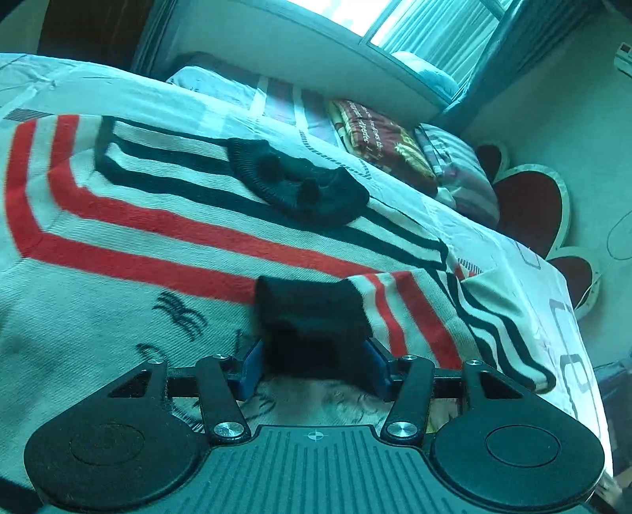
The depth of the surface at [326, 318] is 172 mm.
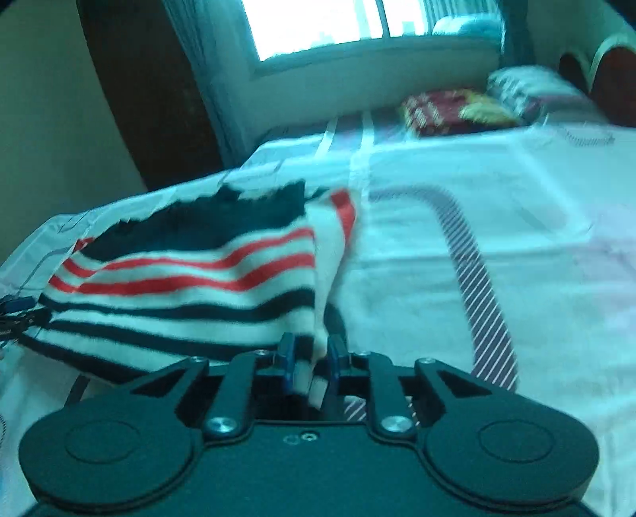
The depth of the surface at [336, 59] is 1461 mm.
